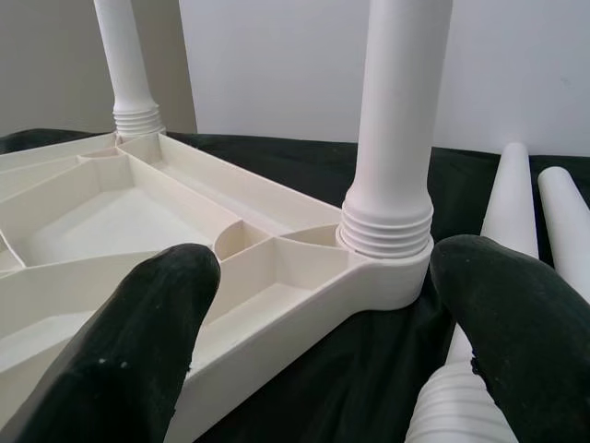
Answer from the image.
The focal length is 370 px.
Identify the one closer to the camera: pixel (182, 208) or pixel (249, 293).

pixel (249, 293)

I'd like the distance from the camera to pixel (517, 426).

~2.7 inches

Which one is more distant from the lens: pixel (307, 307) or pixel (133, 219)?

pixel (133, 219)

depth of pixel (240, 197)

~12.5 inches

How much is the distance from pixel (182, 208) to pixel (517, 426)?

~10.0 inches

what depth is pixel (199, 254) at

~3.6 inches

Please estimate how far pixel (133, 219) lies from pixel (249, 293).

~5.5 inches

